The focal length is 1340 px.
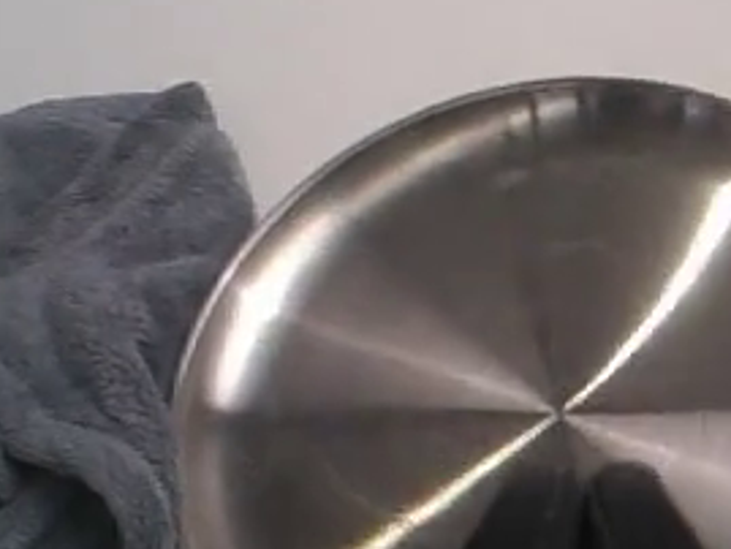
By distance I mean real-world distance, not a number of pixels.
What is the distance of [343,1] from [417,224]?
125 mm

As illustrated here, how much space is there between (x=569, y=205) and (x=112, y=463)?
0.602 ft

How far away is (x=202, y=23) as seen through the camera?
586 millimetres

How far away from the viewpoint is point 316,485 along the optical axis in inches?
17.90

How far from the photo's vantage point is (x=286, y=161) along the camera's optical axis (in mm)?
533

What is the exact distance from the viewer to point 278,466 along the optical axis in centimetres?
46.1

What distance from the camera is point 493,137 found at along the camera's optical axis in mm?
507

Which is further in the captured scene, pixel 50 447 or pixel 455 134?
pixel 455 134

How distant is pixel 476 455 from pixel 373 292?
77 millimetres

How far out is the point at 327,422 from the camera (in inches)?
18.34

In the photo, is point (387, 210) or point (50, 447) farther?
point (387, 210)

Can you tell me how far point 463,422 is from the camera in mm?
454

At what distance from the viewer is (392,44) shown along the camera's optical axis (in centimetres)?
55.5

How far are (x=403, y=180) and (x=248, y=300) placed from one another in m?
0.07

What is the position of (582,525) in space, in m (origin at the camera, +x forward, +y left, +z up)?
(0.102, -0.017, -0.019)

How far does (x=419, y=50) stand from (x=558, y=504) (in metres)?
0.46

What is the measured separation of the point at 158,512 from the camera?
42.0 centimetres

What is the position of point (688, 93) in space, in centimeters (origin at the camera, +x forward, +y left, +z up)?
(48.6, -12.0, 6.7)

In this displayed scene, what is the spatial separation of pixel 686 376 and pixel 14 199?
257mm

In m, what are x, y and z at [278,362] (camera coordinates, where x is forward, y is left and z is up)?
(0.480, 0.030, -0.031)

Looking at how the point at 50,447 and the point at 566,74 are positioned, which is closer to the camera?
the point at 50,447
